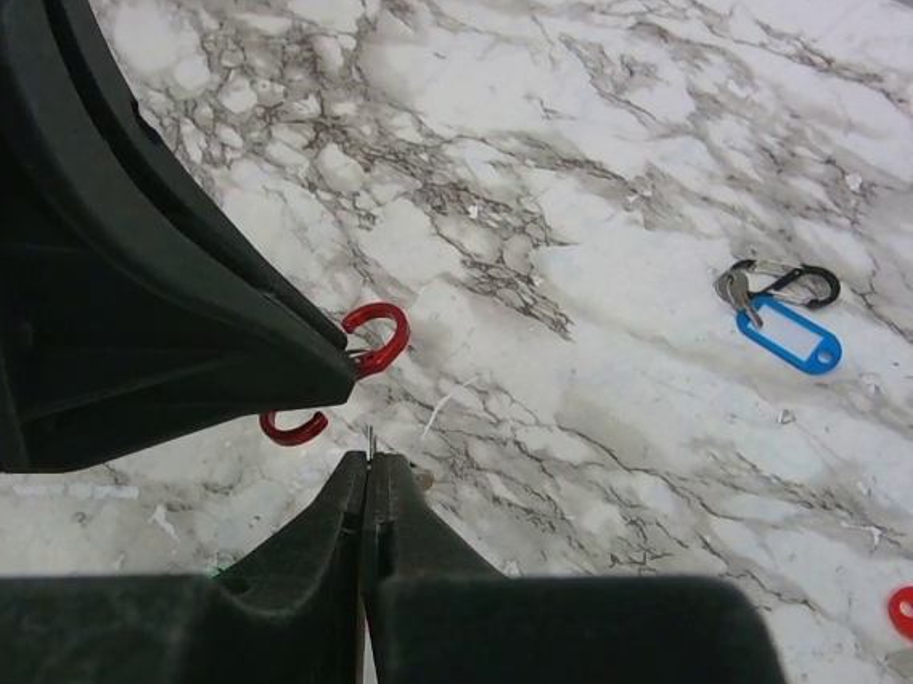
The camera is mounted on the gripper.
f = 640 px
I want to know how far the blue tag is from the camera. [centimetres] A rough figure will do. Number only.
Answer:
30
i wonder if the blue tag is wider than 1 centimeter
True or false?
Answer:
true
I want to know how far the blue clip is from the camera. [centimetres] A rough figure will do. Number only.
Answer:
29
